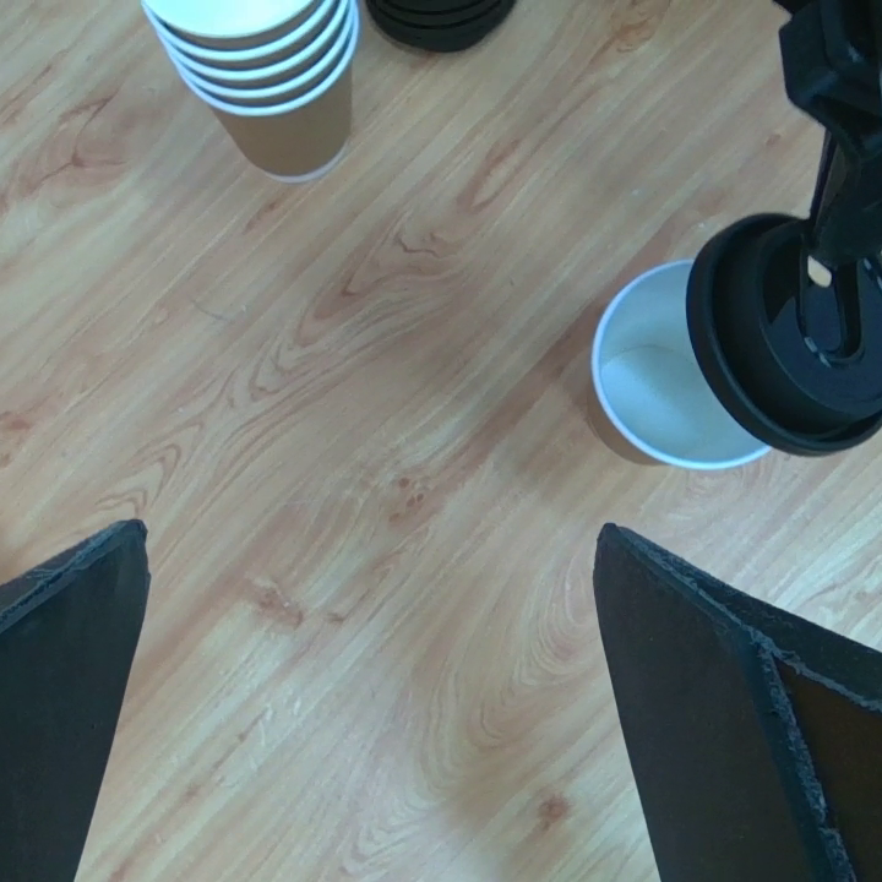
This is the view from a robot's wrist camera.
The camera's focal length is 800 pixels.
Are the fingertips left or right of the black lid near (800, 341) from this viewpoint?
[A] left [B] right
A
State whether the gripper appears to the left or right of the small paper cup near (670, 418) in the photo.
[A] left [B] right
A
